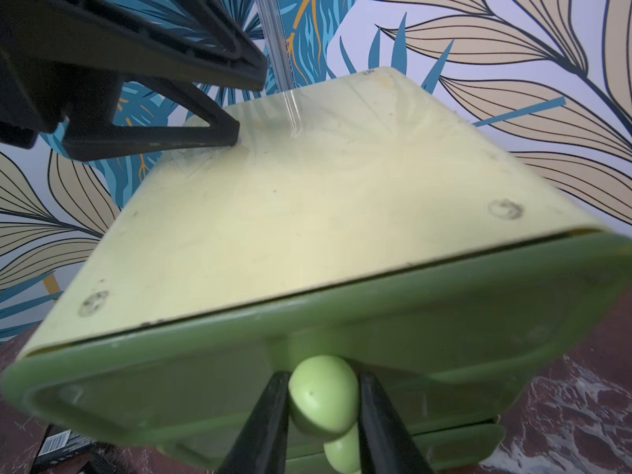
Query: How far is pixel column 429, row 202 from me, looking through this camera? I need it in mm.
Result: Roughly 90 millimetres.
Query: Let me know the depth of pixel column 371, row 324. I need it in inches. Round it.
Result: Roughly 3 inches.
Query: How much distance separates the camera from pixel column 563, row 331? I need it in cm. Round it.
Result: Roughly 9 centimetres.
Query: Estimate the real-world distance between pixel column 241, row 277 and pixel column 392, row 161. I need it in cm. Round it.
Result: Roughly 8 centimetres.
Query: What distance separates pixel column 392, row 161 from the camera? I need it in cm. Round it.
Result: Roughly 11 centimetres.
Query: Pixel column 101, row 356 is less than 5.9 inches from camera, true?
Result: Yes.
